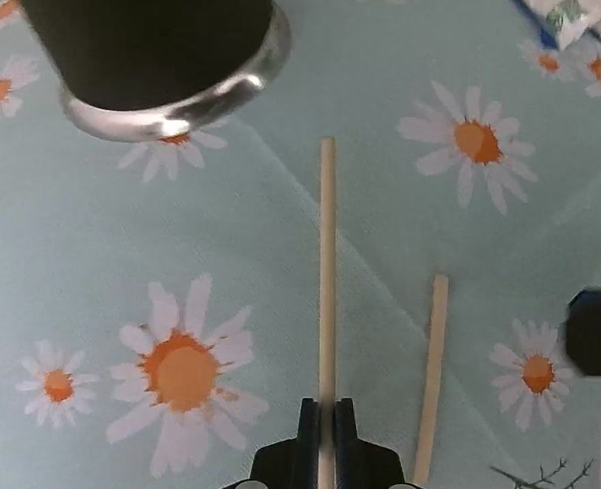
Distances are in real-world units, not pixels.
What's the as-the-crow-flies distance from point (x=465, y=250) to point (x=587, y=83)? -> ~15.4 centimeters
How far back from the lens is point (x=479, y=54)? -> ~19.7 centimeters
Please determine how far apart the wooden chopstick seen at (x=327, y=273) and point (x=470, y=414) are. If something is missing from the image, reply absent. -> ~7.3 centimeters
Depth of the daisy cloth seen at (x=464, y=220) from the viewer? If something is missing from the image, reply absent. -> ~16.1 centimeters
